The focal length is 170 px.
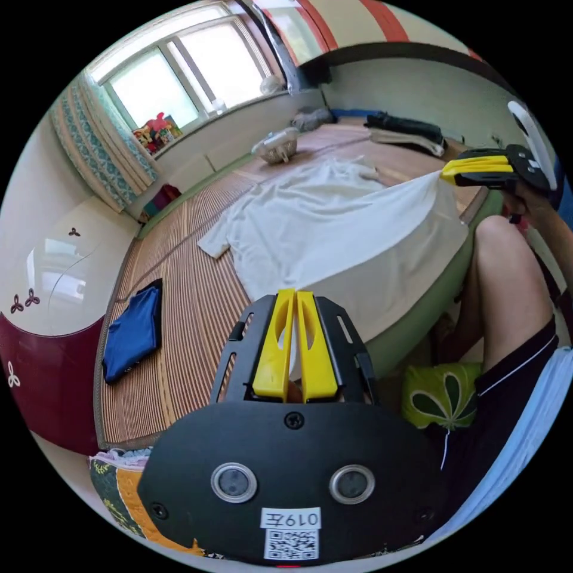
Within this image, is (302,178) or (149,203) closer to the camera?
(302,178)

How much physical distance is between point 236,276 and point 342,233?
316 mm

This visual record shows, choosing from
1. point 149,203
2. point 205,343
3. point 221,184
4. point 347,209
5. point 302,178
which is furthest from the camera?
point 149,203

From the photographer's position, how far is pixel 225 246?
539 millimetres

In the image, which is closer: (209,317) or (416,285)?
(416,285)

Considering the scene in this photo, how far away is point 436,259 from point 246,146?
6.932 feet

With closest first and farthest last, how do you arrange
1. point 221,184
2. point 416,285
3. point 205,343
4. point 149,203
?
point 416,285, point 205,343, point 221,184, point 149,203

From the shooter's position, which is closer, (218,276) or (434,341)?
(218,276)

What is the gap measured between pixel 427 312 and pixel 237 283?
480mm

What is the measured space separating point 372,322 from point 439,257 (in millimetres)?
248

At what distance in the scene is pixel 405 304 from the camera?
0.30m

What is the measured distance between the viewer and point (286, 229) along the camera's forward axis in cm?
48.7

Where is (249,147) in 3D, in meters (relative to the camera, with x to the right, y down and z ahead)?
(-0.465, -1.641, 1.469)

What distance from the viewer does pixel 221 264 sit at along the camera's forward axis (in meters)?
0.52

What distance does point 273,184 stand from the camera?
0.65m

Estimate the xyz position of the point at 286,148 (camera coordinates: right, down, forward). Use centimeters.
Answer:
(-2.5, -94.6, 88.5)

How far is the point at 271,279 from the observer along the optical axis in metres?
0.40

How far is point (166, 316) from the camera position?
50.5 centimetres

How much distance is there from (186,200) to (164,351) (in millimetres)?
1425

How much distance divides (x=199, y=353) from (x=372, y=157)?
1.07 m

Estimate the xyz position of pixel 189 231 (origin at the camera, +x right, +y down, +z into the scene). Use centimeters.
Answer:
(-55.9, -33.2, 80.4)

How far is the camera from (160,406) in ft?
1.06

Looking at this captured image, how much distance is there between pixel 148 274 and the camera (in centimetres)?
74.1
